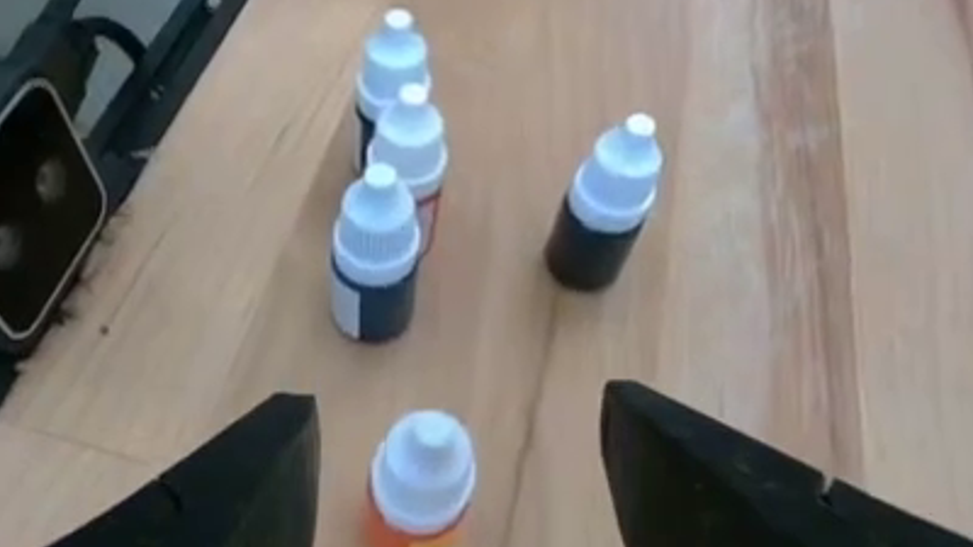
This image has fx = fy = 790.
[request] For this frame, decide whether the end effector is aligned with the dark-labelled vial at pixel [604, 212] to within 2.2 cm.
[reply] no
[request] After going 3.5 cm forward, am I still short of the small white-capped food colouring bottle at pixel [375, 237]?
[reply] yes
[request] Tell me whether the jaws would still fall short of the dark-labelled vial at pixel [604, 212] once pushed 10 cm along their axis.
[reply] no
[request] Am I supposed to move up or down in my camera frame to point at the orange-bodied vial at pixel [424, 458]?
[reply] down
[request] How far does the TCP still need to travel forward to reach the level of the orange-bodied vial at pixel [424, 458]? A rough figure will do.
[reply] 1 cm
